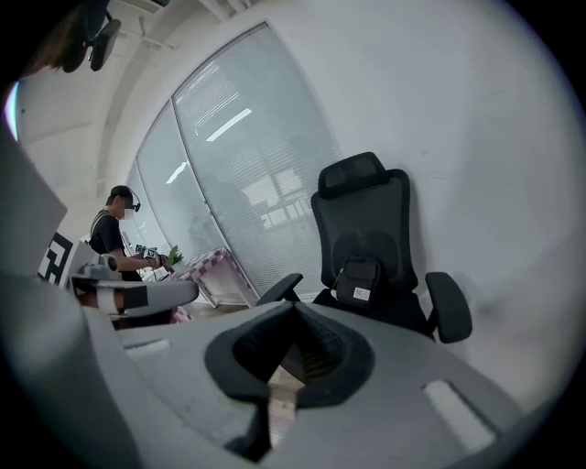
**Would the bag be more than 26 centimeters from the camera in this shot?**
Yes.

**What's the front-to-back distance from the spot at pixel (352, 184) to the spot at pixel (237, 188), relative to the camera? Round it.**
~29 centimeters.

